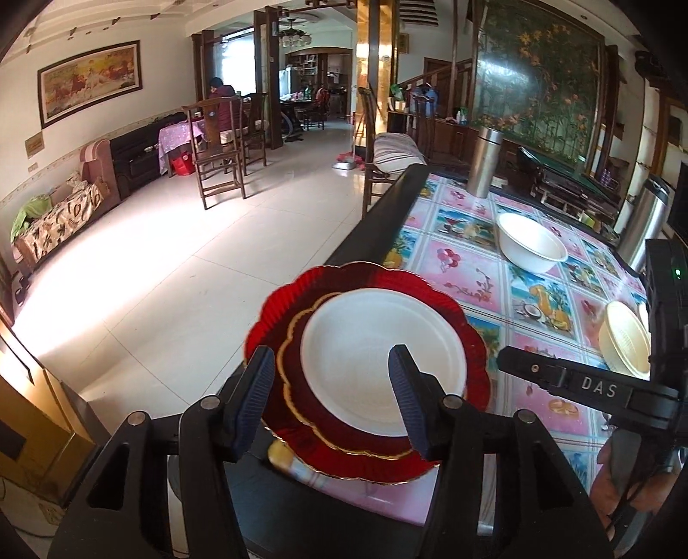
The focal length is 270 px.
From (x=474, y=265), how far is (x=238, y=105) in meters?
2.894

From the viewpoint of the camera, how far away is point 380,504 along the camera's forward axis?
143mm

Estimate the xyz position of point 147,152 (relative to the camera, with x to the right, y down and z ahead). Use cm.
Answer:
(-269.9, -190.1, 287.5)

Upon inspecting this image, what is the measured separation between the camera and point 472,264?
36.8 cm

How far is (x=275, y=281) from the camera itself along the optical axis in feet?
4.833

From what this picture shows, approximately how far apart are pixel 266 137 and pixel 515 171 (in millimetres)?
3488

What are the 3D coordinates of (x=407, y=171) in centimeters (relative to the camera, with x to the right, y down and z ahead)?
(21.8, -31.0, 68.0)

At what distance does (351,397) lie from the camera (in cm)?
17.5

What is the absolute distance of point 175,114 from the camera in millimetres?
3316

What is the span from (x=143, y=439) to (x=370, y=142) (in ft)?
5.926

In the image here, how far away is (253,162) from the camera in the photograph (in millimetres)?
3244

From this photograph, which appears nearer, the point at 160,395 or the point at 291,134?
the point at 160,395

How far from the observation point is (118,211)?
2345mm

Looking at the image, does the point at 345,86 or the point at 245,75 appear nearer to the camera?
the point at 245,75

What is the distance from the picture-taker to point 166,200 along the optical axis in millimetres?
2416

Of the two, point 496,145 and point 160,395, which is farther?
point 160,395

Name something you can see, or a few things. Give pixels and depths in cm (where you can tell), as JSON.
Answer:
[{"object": "large red plate", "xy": [284, 301], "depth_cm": 23.0}, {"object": "worktop", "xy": [482, 280], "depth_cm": 34.3}, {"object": "smaller red plate", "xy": [297, 379], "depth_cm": 19.5}, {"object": "steel flask", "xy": [484, 161], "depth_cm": 52.8}, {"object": "white plate", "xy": [366, 340], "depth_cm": 21.4}, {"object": "cream bowl", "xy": [626, 338]}]

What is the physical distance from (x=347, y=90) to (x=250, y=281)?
6082mm
